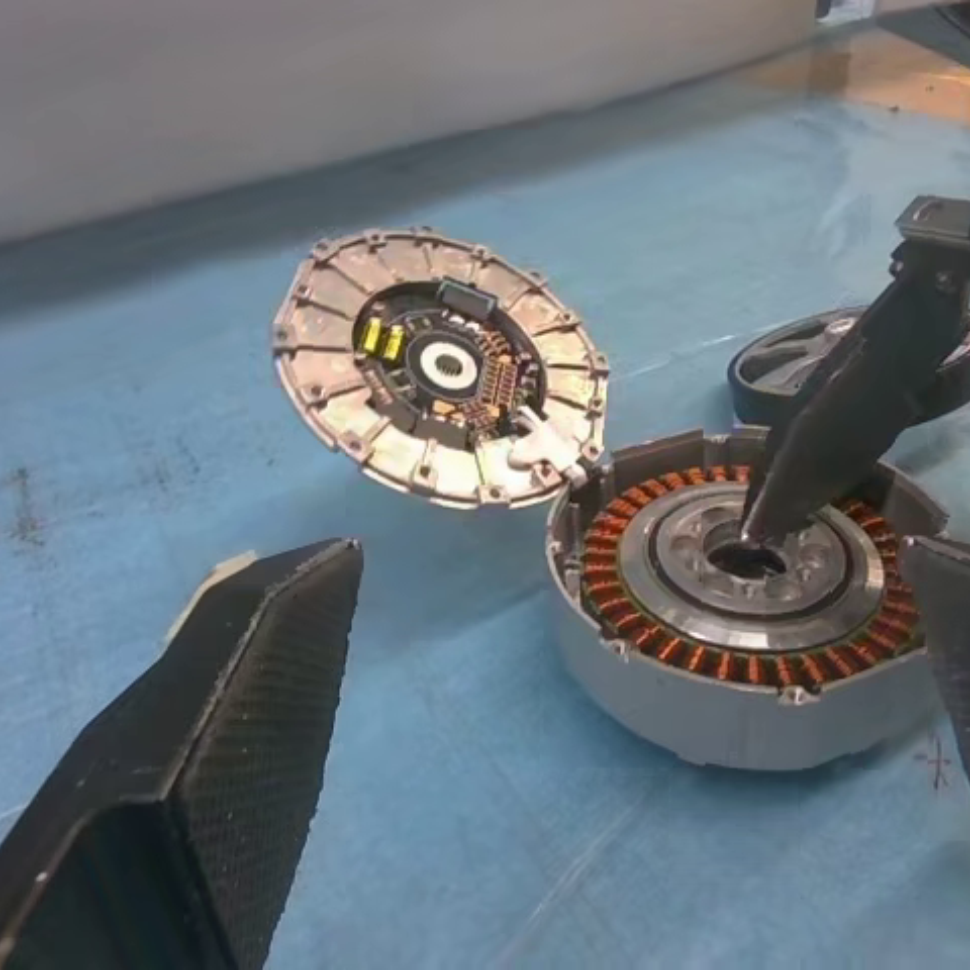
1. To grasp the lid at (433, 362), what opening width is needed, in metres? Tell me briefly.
For the lid at (433, 362), the width is 0.092 m.
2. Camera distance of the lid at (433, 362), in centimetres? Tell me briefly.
In camera coordinates, the lid at (433, 362) has a depth of 22.0 cm.
